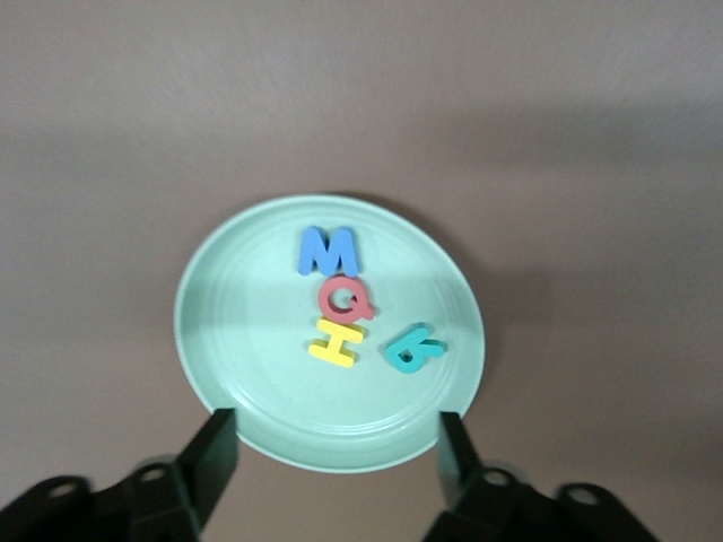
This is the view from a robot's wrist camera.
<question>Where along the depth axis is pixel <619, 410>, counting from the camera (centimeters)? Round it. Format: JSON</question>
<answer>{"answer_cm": 30}</answer>
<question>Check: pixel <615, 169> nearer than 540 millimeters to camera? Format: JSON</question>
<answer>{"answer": true}</answer>
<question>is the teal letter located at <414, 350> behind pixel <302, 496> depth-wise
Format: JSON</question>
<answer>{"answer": false}</answer>
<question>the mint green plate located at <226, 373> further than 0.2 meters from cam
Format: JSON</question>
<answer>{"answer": true}</answer>
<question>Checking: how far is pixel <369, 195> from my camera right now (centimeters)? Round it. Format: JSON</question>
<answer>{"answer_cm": 27}</answer>
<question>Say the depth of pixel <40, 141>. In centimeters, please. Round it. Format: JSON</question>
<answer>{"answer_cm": 28}</answer>
